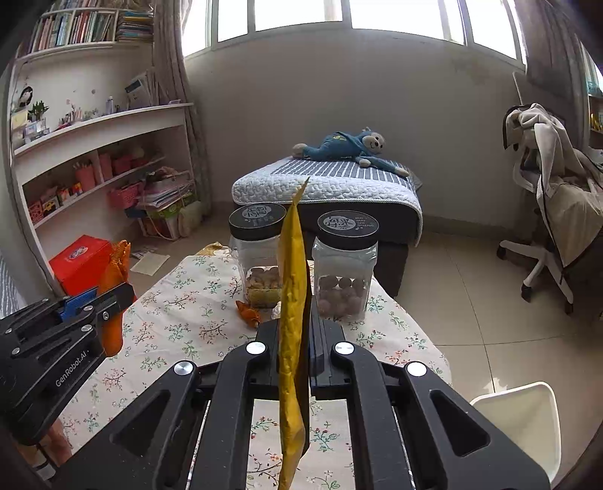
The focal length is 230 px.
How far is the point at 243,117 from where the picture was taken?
1.115 m

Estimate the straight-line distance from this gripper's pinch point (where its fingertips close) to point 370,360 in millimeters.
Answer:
62

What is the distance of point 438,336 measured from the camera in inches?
23.65

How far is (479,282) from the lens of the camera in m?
0.776

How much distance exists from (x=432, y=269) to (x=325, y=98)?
93.9 centimetres

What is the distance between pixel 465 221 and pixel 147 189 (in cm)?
175.0

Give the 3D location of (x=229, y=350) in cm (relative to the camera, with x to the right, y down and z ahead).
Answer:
(-11.4, 16.5, 33.1)

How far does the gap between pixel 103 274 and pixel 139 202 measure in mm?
1220

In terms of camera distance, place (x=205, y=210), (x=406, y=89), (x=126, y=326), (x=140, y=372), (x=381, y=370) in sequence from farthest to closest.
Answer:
(x=205, y=210) → (x=406, y=89) → (x=126, y=326) → (x=140, y=372) → (x=381, y=370)

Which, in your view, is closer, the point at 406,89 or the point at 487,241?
the point at 406,89

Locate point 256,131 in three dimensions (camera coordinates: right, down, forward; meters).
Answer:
(-0.249, -0.625, 1.145)

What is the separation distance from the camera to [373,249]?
322 millimetres

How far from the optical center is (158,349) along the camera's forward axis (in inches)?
12.51

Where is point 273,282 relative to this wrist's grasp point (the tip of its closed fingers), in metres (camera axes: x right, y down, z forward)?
(-0.047, 0.023, 0.252)

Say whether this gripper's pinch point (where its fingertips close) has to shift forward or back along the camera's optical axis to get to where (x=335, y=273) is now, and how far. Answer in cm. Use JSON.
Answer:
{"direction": "forward", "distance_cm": 20.8}

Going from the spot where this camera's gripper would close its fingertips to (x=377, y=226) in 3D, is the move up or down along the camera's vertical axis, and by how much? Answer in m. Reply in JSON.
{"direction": "up", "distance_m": 0.066}

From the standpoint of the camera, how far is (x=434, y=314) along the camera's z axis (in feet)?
2.222

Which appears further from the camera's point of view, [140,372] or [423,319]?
[423,319]

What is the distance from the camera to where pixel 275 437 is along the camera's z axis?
212 millimetres

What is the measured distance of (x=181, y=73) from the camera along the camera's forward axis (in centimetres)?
89.3

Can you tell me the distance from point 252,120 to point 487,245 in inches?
58.01

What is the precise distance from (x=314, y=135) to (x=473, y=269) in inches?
39.82

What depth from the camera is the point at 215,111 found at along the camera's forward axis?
3.687ft

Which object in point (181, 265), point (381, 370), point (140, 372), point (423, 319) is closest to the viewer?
point (381, 370)

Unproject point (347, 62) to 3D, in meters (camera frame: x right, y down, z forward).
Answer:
(0.220, -0.885, 0.846)

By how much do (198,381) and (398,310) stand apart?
408 millimetres

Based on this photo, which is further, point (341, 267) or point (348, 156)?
point (348, 156)
